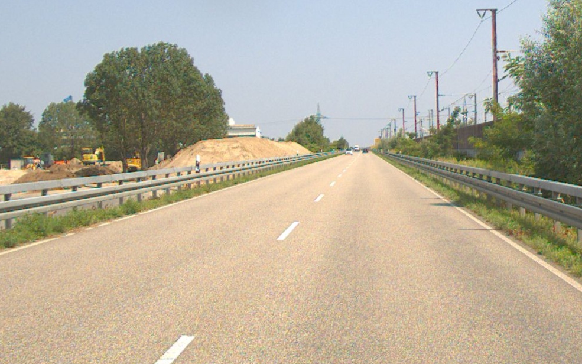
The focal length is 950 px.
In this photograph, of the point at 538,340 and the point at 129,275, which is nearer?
the point at 538,340

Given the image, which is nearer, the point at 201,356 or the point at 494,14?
the point at 201,356

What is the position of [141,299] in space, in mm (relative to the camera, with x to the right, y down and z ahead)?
(-1483, 1118, 9808)

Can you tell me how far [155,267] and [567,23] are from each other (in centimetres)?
1619

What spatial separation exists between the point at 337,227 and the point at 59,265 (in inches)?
262

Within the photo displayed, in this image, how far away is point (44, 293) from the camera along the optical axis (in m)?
10.3

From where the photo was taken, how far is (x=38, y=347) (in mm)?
7479

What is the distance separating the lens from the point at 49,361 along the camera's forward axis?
713 cm

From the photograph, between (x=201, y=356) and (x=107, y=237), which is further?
(x=107, y=237)

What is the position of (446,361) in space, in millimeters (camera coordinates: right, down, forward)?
(1121, 1229, 6822)

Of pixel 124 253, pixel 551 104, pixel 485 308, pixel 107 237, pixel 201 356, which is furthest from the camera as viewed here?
pixel 551 104

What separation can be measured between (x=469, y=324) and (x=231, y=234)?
9.00 meters

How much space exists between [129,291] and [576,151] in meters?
15.8

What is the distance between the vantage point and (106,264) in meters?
12.8

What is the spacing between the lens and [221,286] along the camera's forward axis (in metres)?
10.6

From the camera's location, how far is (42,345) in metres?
7.65

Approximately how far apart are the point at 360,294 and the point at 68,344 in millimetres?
3362

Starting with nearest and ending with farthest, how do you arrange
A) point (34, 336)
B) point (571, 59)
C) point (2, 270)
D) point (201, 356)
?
point (201, 356)
point (34, 336)
point (2, 270)
point (571, 59)

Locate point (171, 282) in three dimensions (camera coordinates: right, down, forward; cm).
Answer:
(-133, 108, 1097)

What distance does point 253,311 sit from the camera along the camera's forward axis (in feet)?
29.7

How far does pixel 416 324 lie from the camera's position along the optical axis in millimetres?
8249

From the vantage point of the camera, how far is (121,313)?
8931mm

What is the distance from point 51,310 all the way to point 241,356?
9.47 ft
